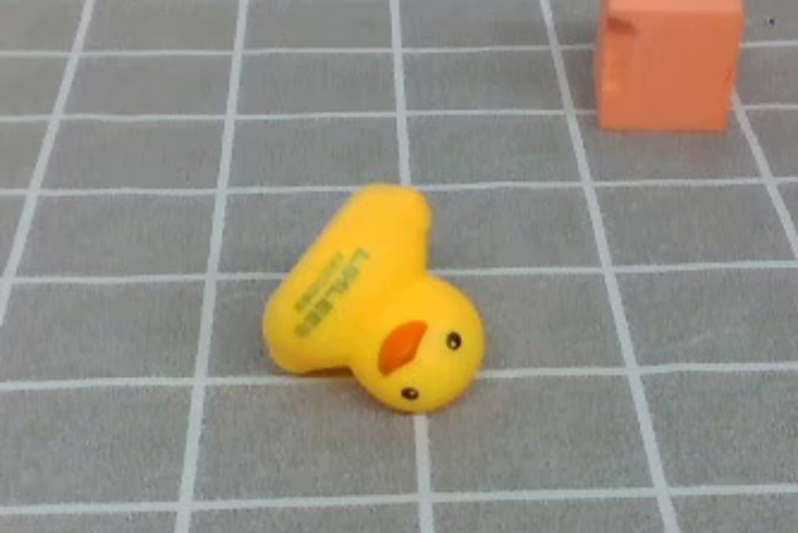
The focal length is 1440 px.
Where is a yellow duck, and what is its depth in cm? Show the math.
Location: (361, 307)
Opposite edges: (311, 249), (471, 378)
Span in pixels = √((471 - 311)² + (378 - 249)²) = 206 px
Physical span ≈ 4.3 cm
Distance from the camera = focal length · physical span / span in pixels = 1440 · 4.3 / 206 = 30.1 cm
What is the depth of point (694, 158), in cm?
40.7
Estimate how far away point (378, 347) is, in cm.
30.2
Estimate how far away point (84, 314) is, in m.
0.348
